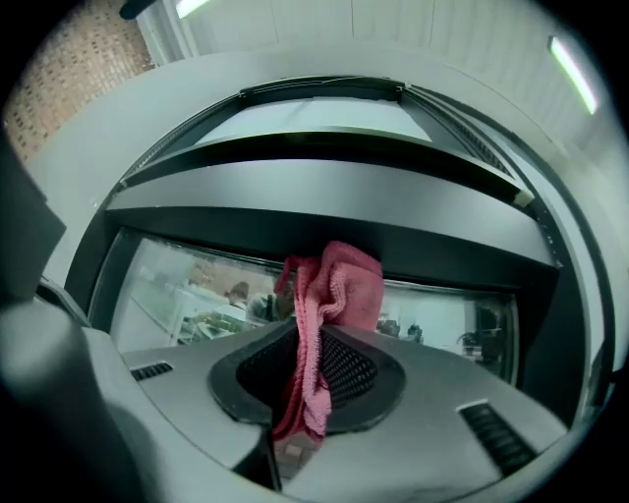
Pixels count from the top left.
So which is further, the surface at column 305, row 221 or the surface at column 369, row 251?
surface at column 369, row 251
Tell me the distance from the viewpoint to the surface at column 352, row 282. In cm, please. Roughly is fine. Leave out the unit.
10
Q: distance between the surface at column 305, row 221 and the pink terry cloth located at column 336, row 285? In cm, please. Roughly is fine. Leave out the unit.
5
The pink terry cloth located at column 336, row 285 — depth? In cm, please. Roughly is fine. Leave out the unit.
10
Depth check: is the surface at column 248, row 357 in front of the surface at column 358, row 177 from the camera's point of view? Return a boolean.
True
distance camera the surface at column 338, row 337
In cm, please. Roughly is fine. Leave out the unit.
8
Looking at this photo, what's the depth of the surface at column 294, row 340? In cm, please. Roughly is fine. Leave out the unit.
9
